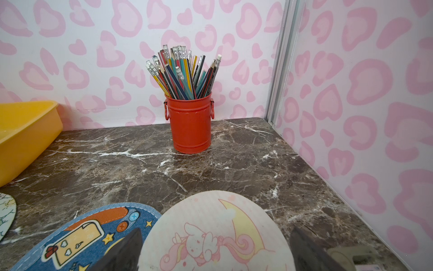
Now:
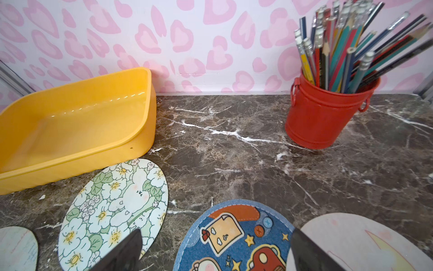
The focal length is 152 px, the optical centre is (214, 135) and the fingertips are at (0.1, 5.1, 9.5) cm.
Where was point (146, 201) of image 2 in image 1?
out of view
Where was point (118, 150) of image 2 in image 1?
out of view
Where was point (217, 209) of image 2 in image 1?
[78, 220]
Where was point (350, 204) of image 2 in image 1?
[211, 185]
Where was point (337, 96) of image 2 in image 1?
[184, 102]
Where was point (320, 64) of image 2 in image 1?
[165, 81]
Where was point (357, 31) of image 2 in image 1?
[180, 61]
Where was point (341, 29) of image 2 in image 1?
[169, 59]
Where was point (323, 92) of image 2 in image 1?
[176, 101]
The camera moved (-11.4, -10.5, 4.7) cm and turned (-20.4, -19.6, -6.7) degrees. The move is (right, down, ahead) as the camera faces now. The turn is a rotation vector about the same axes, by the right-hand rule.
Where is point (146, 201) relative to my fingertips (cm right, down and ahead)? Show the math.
Same point in image 1: out of view, so can't triangulate
Estimated depth ≈ 25.9 cm
Right of the camera ≈ -11.6 cm
Down from the camera ≈ 10.5 cm
From the fingertips = (right, down, depth) - fingertips = (-11.6, 10.5, 25.9) - (0.1, 5.1, 9.5) = (-11.7, 5.4, 16.4) cm
Is that point where the fingertips would close? no
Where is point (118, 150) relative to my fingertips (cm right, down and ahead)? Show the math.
Same point in image 1: out of view, so can't triangulate
Estimated depth ≈ 26.7 cm
Right of the camera ≈ -17.0 cm
Down from the camera ≈ 2.4 cm
From the fingertips = (right, down, depth) - fingertips = (-17.0, 2.4, 26.7) - (0.1, 5.1, 9.5) = (-17.1, -2.7, 17.2) cm
Is that point where the fingertips would close? no
